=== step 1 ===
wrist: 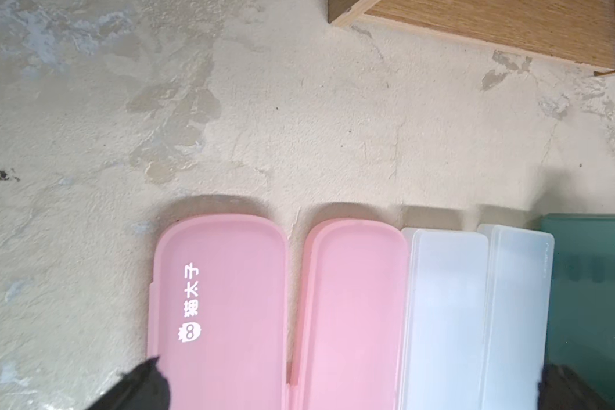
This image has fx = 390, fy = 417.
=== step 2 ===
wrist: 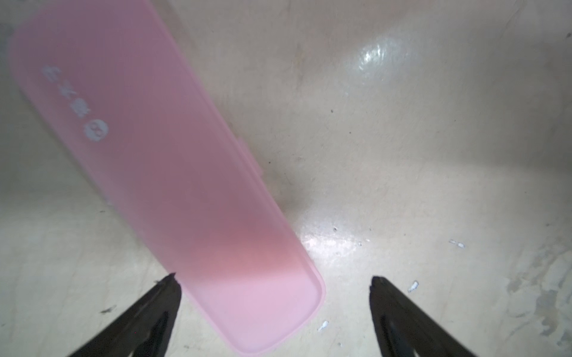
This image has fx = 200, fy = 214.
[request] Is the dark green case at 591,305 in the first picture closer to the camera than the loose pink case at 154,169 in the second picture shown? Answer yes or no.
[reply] no
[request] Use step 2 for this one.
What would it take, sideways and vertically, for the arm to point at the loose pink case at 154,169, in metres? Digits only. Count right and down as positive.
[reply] [-0.074, -0.036]
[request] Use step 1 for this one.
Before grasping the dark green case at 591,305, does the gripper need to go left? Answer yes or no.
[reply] no
